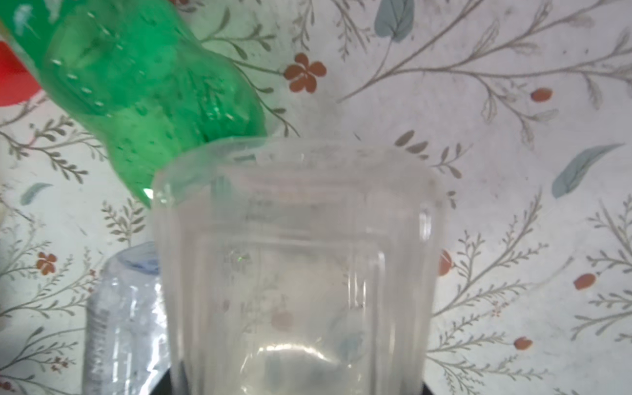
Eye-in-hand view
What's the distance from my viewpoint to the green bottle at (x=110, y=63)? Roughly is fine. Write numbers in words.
Four inches
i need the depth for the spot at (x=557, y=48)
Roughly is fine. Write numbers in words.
Six inches
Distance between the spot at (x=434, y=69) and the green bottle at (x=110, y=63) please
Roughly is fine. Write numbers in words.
Five inches
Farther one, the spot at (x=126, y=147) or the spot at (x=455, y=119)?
The spot at (x=455, y=119)
